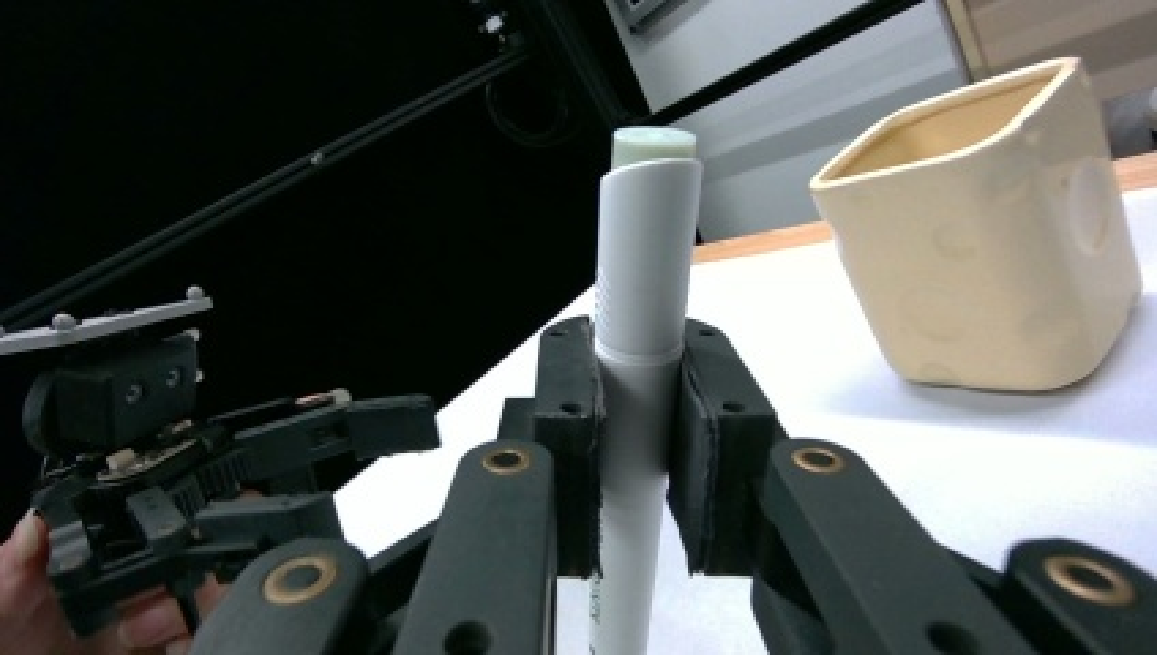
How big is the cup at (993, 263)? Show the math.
Physical span ~ 13.3 cm
Endpoints: (937, 95), (1035, 388)
Apparent span = sqrt((1035 - 937)**2 + (388 - 95)**2) = 309 px
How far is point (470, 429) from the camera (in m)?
0.546
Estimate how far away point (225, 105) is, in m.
1.207
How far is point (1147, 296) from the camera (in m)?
0.249
